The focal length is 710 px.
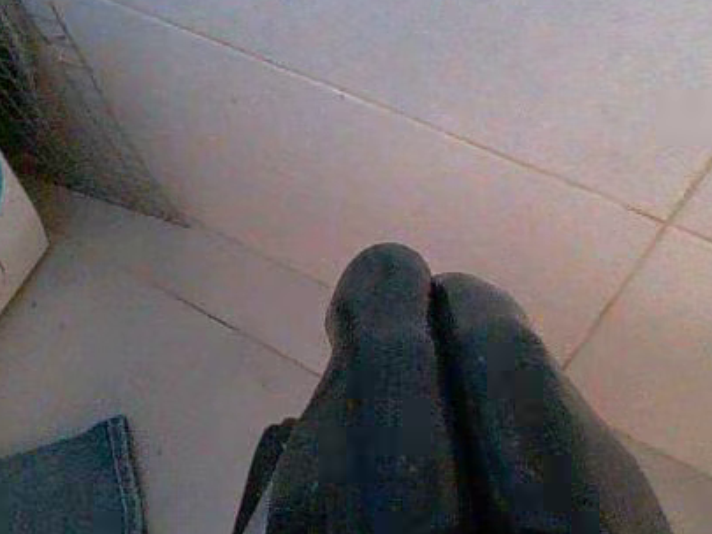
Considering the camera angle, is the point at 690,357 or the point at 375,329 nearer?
the point at 375,329

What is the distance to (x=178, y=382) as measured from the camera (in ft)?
2.21

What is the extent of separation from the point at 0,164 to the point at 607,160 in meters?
0.46

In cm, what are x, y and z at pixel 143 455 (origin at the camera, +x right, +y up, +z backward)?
(-19.3, -17.1, -63.6)

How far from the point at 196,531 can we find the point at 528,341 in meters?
0.59

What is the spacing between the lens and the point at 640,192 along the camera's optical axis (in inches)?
16.92

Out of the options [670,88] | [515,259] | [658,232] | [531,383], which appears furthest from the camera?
[515,259]

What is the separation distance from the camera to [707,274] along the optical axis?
1.512ft

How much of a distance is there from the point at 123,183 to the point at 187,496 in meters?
0.33

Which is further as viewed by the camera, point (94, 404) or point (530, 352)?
point (94, 404)

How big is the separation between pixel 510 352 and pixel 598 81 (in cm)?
34.3

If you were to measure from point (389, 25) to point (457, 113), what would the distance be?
0.228 ft

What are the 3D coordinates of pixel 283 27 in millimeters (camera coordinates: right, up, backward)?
(-46, 151, -449)

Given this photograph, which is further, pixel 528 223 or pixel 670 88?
pixel 528 223

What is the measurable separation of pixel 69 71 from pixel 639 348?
0.52 metres

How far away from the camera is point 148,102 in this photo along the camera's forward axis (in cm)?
59.8

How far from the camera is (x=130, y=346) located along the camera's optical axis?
691 mm

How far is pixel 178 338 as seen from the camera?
2.290 feet

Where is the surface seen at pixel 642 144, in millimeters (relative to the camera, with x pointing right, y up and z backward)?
(156, 67, -400)

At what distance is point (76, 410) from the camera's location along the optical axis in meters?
0.65

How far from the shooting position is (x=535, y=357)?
7.2 centimetres

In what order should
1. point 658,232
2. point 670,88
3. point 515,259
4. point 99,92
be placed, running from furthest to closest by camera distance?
point 99,92
point 515,259
point 658,232
point 670,88

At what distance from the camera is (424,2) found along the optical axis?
38.6 centimetres
